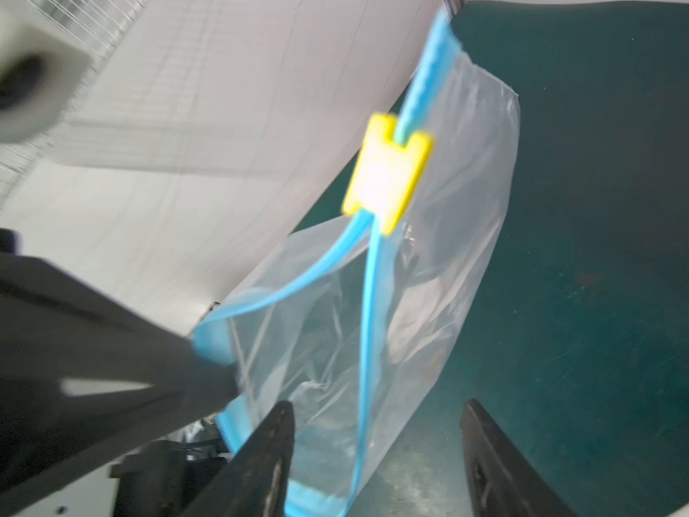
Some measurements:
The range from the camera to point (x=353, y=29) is 461 mm.
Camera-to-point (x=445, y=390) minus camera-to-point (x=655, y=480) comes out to 109 mm.
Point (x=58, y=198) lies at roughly 427 mm from the camera.
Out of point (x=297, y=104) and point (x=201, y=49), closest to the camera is point (x=201, y=49).
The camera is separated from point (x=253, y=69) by 435 mm.
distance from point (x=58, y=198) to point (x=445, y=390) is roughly 551 mm
